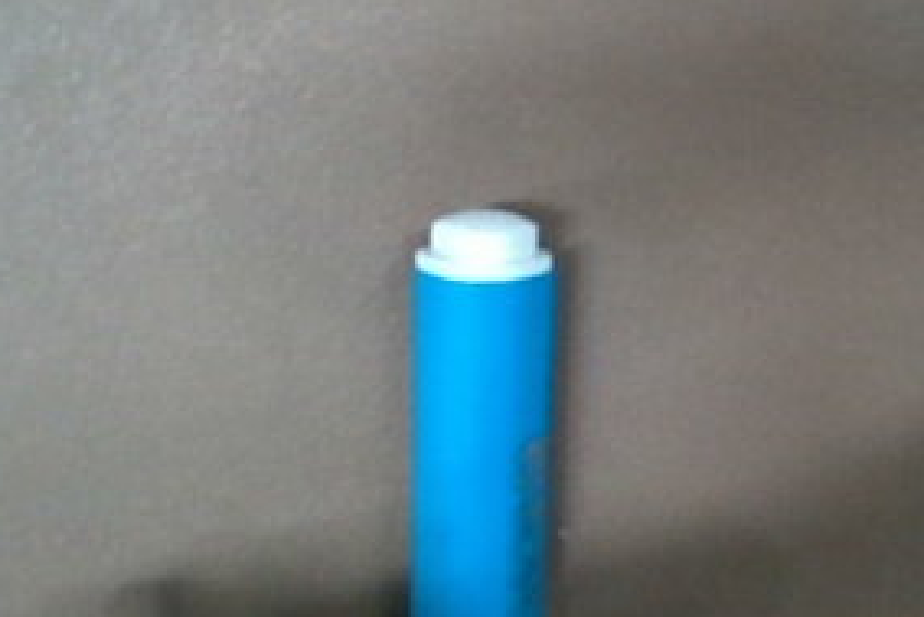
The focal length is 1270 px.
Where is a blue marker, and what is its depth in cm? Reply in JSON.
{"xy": [481, 275], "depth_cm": 14.0}
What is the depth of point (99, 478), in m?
0.16
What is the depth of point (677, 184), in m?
0.15
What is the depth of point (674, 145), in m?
0.15
